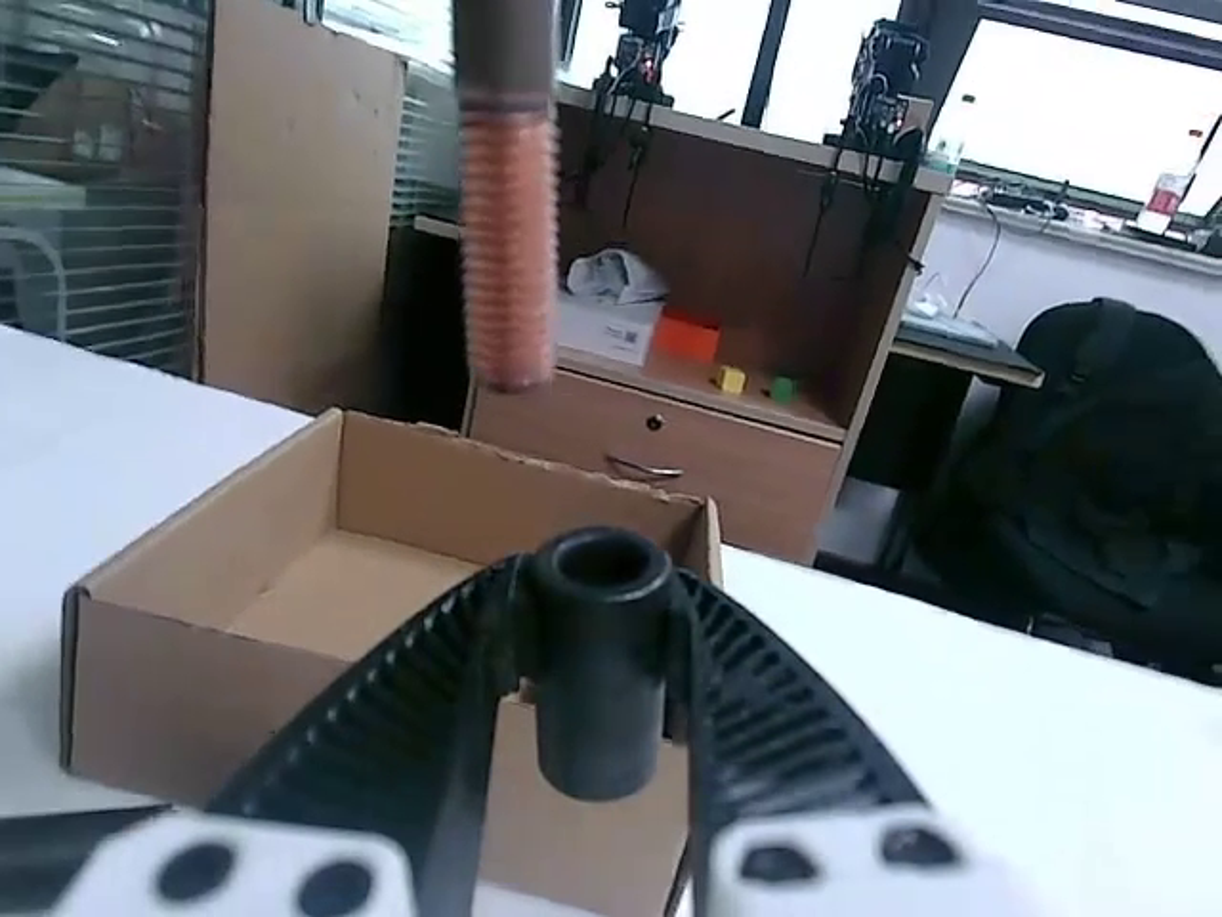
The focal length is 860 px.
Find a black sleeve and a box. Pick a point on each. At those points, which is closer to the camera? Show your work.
Black sleeve: at (596, 698), depth ≈ 11.8 cm
Box: at (403, 505), depth ≈ 32.6 cm
Comparison: 11.8 < 32.6
Closer to the camera: black sleeve
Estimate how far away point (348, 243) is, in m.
1.16
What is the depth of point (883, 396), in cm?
150.1
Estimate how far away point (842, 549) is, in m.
1.68
